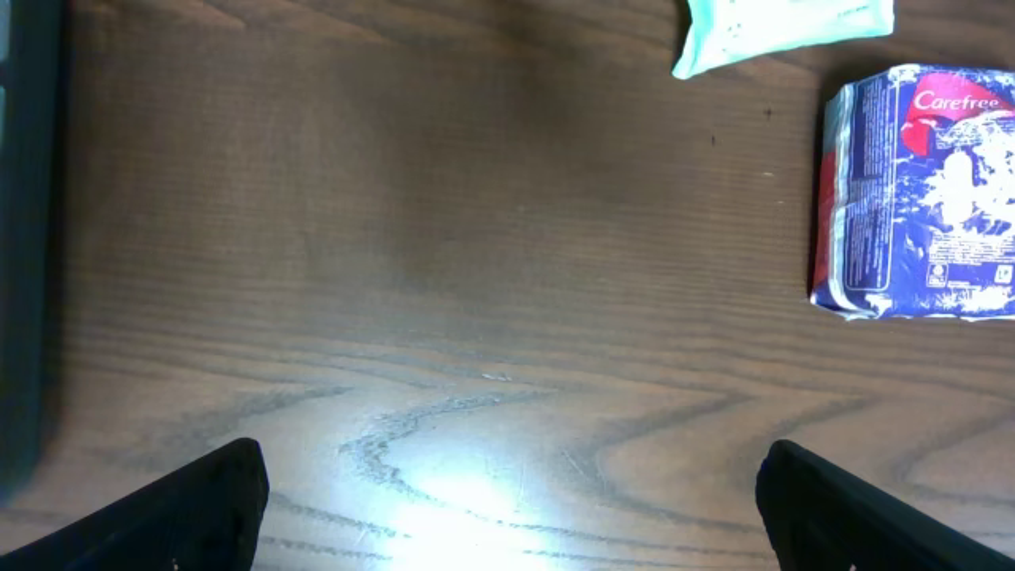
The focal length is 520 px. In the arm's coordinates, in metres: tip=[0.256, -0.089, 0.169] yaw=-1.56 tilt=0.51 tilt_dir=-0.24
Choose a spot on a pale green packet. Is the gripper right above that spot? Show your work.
Pale green packet: at (741, 29)
Where the gripper would land: (460, 361)
Gap right in the image ≈ 0.155 m
Gap up in the image ≈ 0.189 m
Image right, in the arm's axes = (cos(yaw), sin(yaw)) = (cos(-1.56), sin(-1.56)) = (0.011, -1.000)
Image up, in the arm's axes = (-sin(yaw), cos(yaw)) = (1.000, 0.011)
Move = gap right × image right + gap up × image up = 0.155 × (0.011, -1.000) + 0.189 × (1.000, 0.011) = (0.191, -0.153) m
New position = tip + move = (0.256, -0.089) + (0.191, -0.153) = (0.447, -0.242) m
Distance to move = √(0.191² + (-0.153)²) = 0.245 m
Lined up (within 0.02 m)? 0.245 ≥ 0.02, so no
